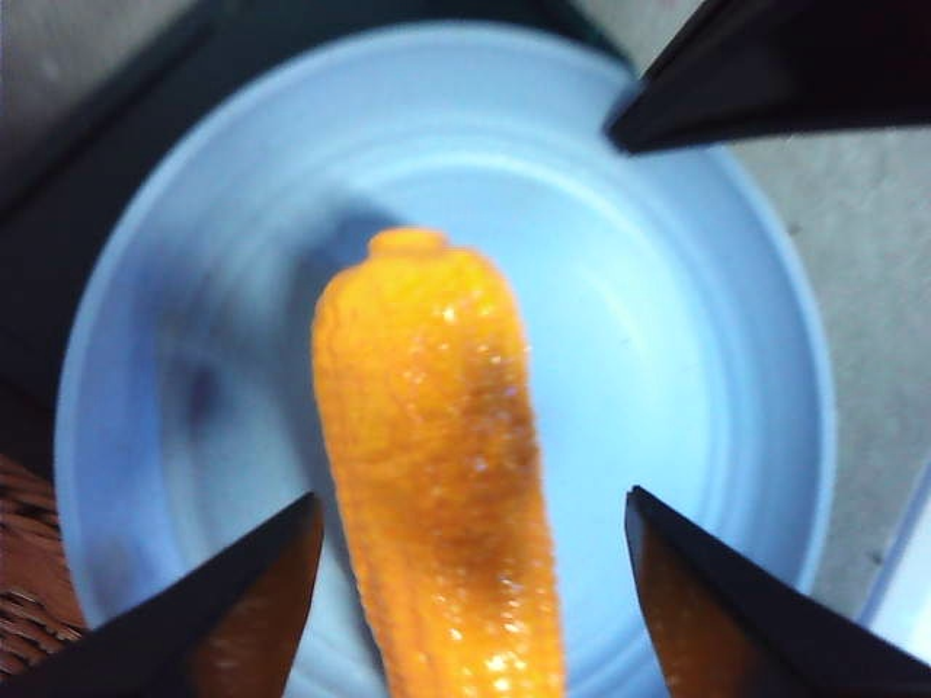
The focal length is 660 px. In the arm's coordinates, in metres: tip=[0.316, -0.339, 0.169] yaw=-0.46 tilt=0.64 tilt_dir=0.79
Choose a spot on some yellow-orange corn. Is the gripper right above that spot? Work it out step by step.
Yellow-orange corn: at (437, 467)
Going straight down, the gripper lands at: (451, 509)
Gap right in the picture ≈ -0.004 m
Gap up in the picture ≈ 0.009 m
Picture right, in the arm's axes = (cos(yaw), sin(yaw)) = (cos(-0.46), sin(-0.46)) = (0.896, -0.444)
Picture up, in the arm's axes = (-sin(yaw), cos(yaw)) = (0.444, 0.896)
Move = gap right × picture right + gap up × picture up = -0.004 × (0.896, -0.444) + 0.009 × (0.444, 0.896) = (0.000, 0.010) m
Target = tip + move = (0.316, -0.339) + (0.000, 0.010) = (0.316, -0.329) m
Length of the move = √(0.000² + 0.010²) = 0.010 m
Lined up (within 0.02 m)? 0.010 < 0.02, so yes
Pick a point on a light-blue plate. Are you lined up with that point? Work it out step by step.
Light-blue plate: at (684, 362)
Going straight down, the gripper lands at: (451, 509)
Gap right in the picture ≈ 0.114 m
Gap up in the picture ≈ 0.060 m
Picture right, in the arm's axes = (cos(yaw), sin(yaw)) = (cos(-0.46), sin(-0.46)) = (0.896, -0.444)
Picture up, in the arm's axes = (-sin(yaw), cos(yaw)) = (0.444, 0.896)
Move = gap right × picture right + gap up × picture up = 0.114 × (0.896, -0.444) + 0.060 × (0.444, 0.896) = (0.129, 0.003) m
Target = tip + move = (0.316, -0.339) + (0.129, 0.003) = (0.445, -0.336) m
Length of the move = √(0.129² + 0.003²) = 0.129 m
Lined up (within 0.02 m)? 0.129 ≥ 0.02, so no
